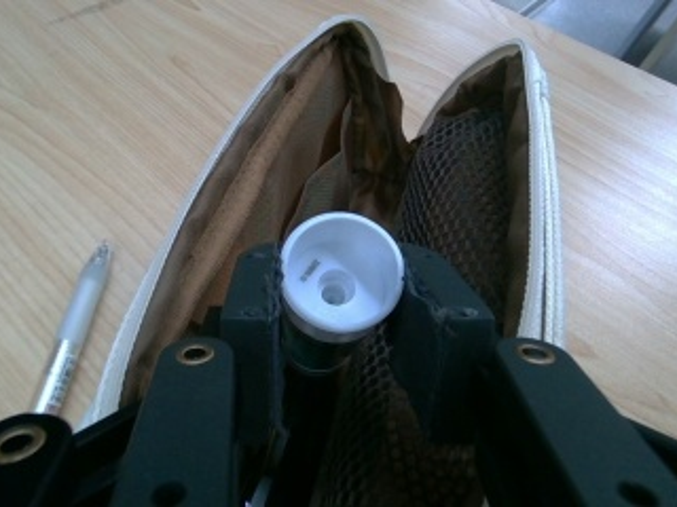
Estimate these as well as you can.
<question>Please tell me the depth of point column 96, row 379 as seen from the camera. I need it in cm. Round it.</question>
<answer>18 centimeters</answer>
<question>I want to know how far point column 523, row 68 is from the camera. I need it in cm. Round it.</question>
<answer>14 centimeters</answer>
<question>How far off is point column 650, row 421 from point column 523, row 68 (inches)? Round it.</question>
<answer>6 inches</answer>
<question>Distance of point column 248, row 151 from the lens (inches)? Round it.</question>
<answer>5 inches</answer>
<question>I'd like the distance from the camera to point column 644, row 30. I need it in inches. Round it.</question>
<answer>55 inches</answer>
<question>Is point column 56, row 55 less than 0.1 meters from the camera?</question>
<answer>no</answer>
